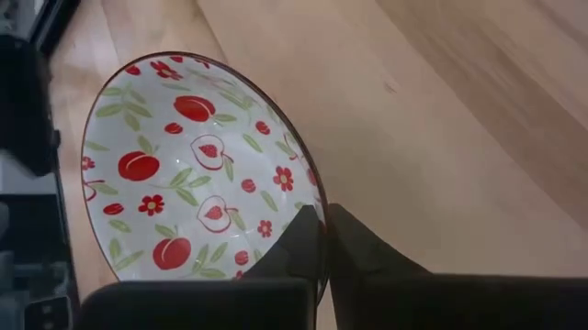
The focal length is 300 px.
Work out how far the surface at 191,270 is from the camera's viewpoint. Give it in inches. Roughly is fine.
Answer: 5 in
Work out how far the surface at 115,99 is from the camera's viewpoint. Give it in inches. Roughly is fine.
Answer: 5 in
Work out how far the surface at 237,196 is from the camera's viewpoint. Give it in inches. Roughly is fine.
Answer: 5 in
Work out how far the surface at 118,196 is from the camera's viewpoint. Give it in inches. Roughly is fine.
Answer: 5 in
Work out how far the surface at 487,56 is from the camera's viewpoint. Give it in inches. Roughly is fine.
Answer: 6 in
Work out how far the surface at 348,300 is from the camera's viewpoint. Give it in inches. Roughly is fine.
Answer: 3 in
